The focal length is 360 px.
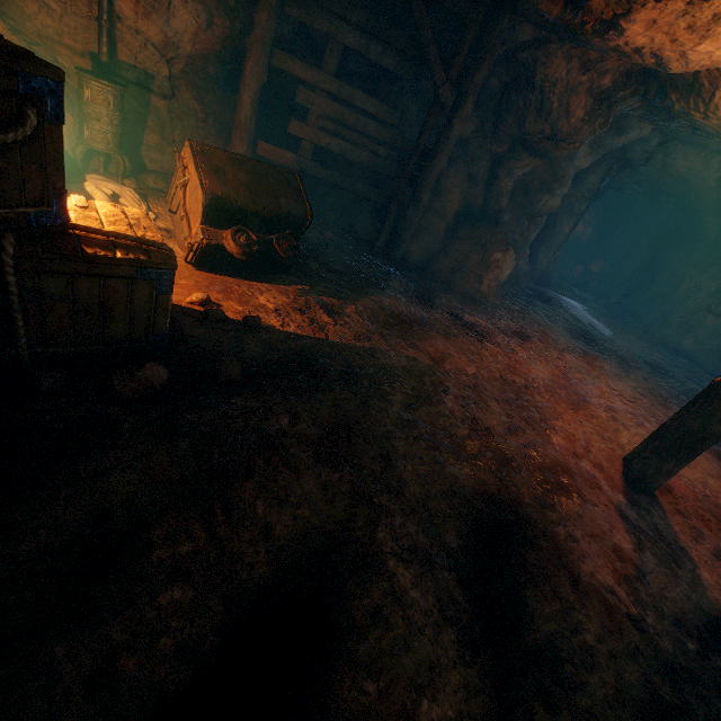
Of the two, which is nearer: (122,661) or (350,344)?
(122,661)

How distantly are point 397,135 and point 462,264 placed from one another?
2.99 metres

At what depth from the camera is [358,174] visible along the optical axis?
8.03 m

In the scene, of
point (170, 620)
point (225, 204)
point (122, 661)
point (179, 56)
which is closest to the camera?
point (122, 661)

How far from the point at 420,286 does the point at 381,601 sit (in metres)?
6.09

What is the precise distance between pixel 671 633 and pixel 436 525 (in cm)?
196

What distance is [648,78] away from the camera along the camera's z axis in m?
6.84

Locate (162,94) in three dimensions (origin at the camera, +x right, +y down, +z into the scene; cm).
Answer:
(-338, -456, 617)

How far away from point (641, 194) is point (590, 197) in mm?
7419

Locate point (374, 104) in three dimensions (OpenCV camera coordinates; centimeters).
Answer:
(25, -453, 638)

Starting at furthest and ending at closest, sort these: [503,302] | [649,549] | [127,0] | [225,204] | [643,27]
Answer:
1. [503,302]
2. [127,0]
3. [643,27]
4. [225,204]
5. [649,549]

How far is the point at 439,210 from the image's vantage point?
326 inches

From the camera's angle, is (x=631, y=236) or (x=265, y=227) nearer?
(x=265, y=227)

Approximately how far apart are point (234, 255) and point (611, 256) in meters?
22.8

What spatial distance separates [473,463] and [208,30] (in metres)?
7.48

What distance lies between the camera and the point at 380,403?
3494 millimetres

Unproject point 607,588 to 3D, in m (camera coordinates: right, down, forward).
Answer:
(1.95, 1.79, 2.84)

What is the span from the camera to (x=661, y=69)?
5.32 m

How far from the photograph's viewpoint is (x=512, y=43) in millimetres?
6535

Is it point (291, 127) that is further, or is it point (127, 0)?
point (291, 127)

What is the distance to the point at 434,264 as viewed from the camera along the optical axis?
8383mm

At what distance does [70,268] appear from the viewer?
225 cm

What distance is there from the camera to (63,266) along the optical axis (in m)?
2.22
